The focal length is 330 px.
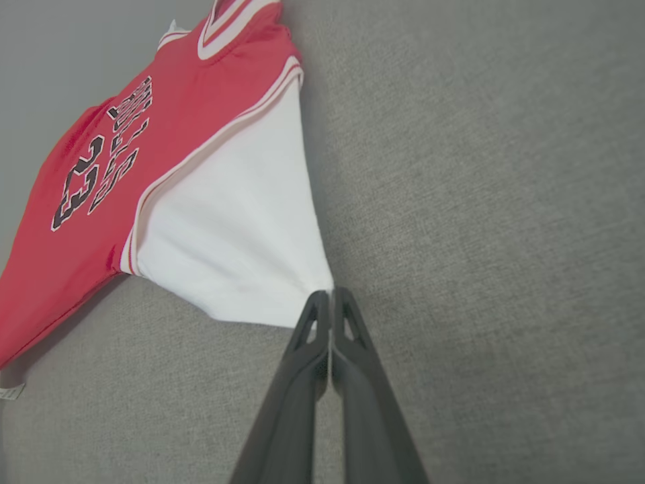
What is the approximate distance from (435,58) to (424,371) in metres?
0.123

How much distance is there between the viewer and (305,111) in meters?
0.169

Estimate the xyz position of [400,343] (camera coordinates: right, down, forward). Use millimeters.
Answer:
(27, 35, 112)

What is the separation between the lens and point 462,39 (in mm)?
135

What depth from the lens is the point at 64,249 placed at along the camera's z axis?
9.77 inches

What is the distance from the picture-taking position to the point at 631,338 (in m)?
0.082

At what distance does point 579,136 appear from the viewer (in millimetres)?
103

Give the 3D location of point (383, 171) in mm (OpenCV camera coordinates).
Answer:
(24, -28, 135)

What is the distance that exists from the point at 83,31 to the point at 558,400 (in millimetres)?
701

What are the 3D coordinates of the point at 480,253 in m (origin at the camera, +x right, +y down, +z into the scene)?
(0.052, 0.004, 0.108)

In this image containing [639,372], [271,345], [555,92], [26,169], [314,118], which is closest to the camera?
[639,372]

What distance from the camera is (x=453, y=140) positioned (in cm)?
12.4

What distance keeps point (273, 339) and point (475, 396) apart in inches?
3.11

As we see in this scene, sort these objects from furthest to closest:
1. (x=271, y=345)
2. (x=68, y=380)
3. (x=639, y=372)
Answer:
(x=68, y=380) → (x=271, y=345) → (x=639, y=372)

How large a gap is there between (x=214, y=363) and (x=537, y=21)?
0.190 m

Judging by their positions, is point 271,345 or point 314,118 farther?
point 314,118

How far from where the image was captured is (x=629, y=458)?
2.97 inches

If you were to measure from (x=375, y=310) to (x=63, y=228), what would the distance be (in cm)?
28.0

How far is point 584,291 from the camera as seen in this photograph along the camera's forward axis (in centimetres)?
9.1

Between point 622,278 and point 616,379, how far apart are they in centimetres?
2.7

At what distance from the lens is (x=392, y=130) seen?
0.139 metres

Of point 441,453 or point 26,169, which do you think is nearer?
point 441,453

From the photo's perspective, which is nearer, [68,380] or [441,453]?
[441,453]
